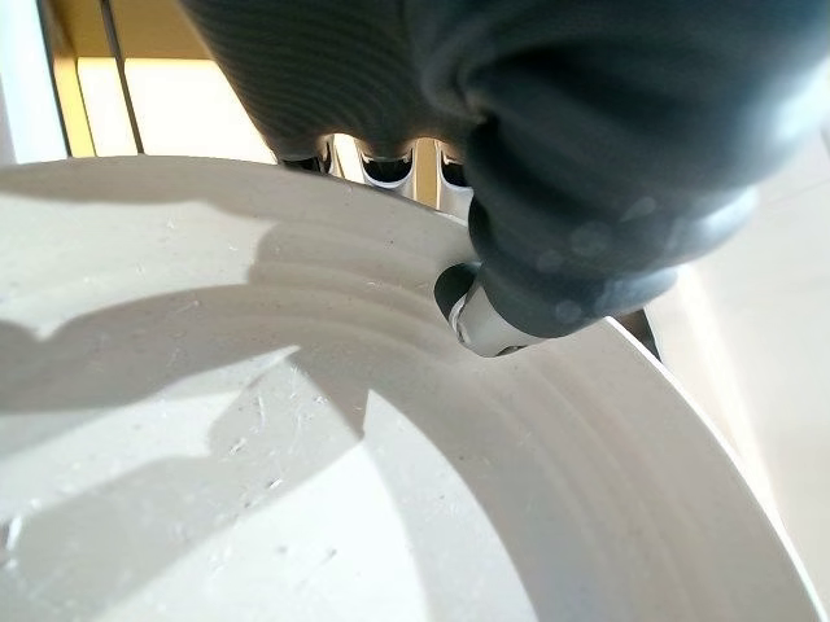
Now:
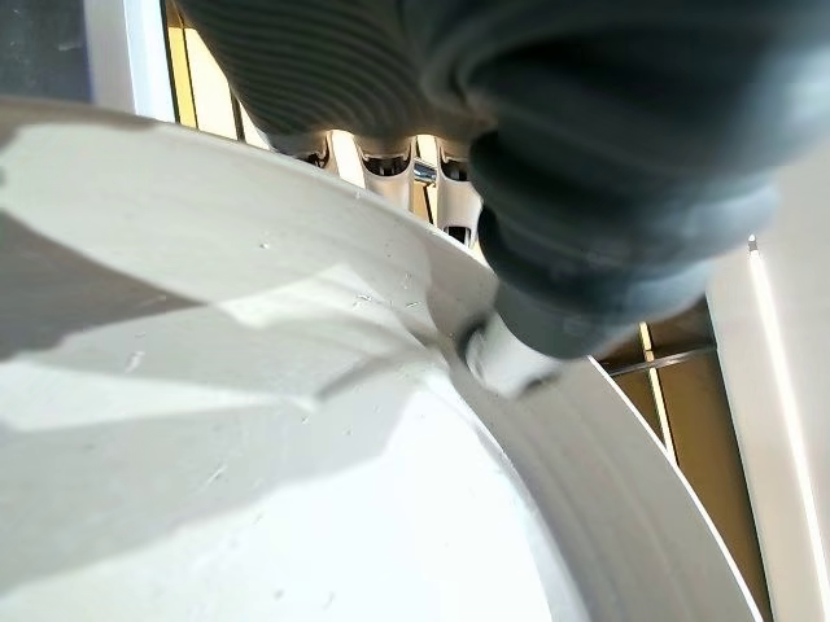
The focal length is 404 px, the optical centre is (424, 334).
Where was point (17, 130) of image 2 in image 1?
out of view
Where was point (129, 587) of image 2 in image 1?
out of view
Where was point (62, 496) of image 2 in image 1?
out of view
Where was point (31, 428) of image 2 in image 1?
out of view
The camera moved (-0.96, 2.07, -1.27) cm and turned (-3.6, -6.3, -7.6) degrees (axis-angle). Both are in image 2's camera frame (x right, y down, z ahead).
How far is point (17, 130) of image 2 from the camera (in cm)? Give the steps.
Match in image 1: out of view, so can't triangulate
Estimated depth ≈ 10.0 cm
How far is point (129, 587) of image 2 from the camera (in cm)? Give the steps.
Match in image 1: out of view, so can't triangulate
Estimated depth ≈ 9.7 cm
